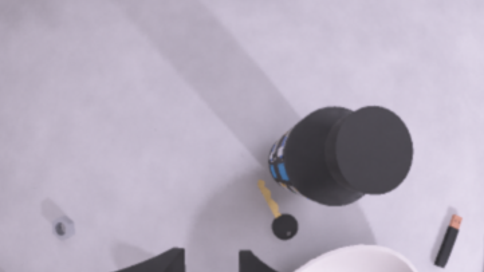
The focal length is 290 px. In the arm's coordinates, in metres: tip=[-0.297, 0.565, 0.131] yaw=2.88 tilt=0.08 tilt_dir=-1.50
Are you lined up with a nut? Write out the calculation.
Nut: at (59, 231)
Spot straight below the gripper: (223, 226)
Error right in the picture ≈ -0.150 m
Error up in the picture ≈ -0.014 m
Picture right, in the arm's axes = (cos(yaw), sin(yaw)) = (cos(2.88), sin(2.88)) = (-0.966, 0.259)
Picture up, in the arm's axes = (-sin(yaw), cos(yaw)) = (-0.259, -0.966)
Move = error right * picture right + error up * picture up = -0.150 * (-0.966, 0.259) + (-0.014) * (-0.259, -0.966) = (0.149, -0.025) m
Goal = tip + move = (-0.297, 0.565) + (0.149, -0.025) = (-0.148, 0.540) m
Distance to move = sqrt(0.149^2 + (-0.025)^2) = 0.151 m
Lined up (within 0.02 m)? 0.151 >= 0.02, so no
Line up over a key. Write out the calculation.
Key: at (280, 220)
Spot straight below the gripper: (223, 226)
Error right in the picture ≈ 0.045 m
Error up in the picture ≈ 0.007 m
Picture right, in the arm's axes = (cos(yaw), sin(yaw)) = (cos(2.88), sin(2.88)) = (-0.966, 0.259)
Picture up, in the arm's axes = (-sin(yaw), cos(yaw)) = (-0.259, -0.966)
Move = error right * picture right + error up * picture up = 0.045 * (-0.966, 0.259) + 0.007 * (-0.259, -0.966) = (-0.045, 0.005) m
Goal = tip + move = (-0.297, 0.565) + (-0.045, 0.005) = (-0.342, 0.570) m
Distance to move = sqrt((-0.045)^2 + 0.005^2) = 0.045 m
Already lined up (within 0.02 m)? 0.045 >= 0.02, so no
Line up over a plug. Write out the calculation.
Plug: at (448, 241)
Spot straight below the gripper: (223, 226)
Error right in the picture ≈ 0.210 m
Error up in the picture ≈ -0.022 m
Picture right, in the arm's axes = (cos(yaw), sin(yaw)) = (cos(2.88), sin(2.88)) = (-0.966, 0.259)
Picture up, in the arm's axes = (-sin(yaw), cos(yaw)) = (-0.259, -0.966)
Move = error right * picture right + error up * picture up = 0.210 * (-0.966, 0.259) + (-0.022) * (-0.259, -0.966) = (-0.197, 0.076) m
Goal = tip + move = (-0.297, 0.565) + (-0.197, 0.076) = (-0.494, 0.641) m
Distance to move = sqrt((-0.197)^2 + 0.076^2) = 0.211 m
Already lined up (within 0.02 m)? 0.211 >= 0.02, so no
